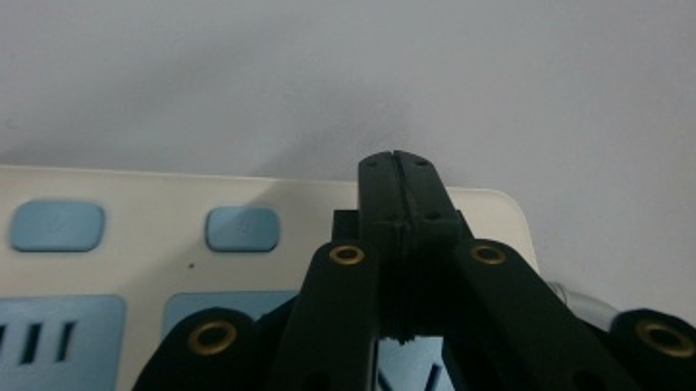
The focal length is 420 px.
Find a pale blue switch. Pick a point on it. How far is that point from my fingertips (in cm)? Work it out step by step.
Where the fingertips would meet: pixel (388, 187), depth ≈ 11.4 cm
Pale blue switch: pixel (240, 226), depth ≈ 10.9 cm
Forward = object depth - fingertip depth = 10.9 - 11.4 = -0.5 cm
Right of the fingertips ≈ -3.9 cm
Down from the fingertips ≈ 1.0 cm
Distance = sqrt(forward^2 + right^2 + down^2) = sqrt((-0.5)^2 + (-3.9)^2 + 1.0^2) = 4.1 cm
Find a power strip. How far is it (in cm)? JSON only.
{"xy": [153, 270], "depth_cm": 10.0}
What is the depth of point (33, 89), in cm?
13.9
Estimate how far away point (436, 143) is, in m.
0.181
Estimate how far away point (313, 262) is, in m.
0.070
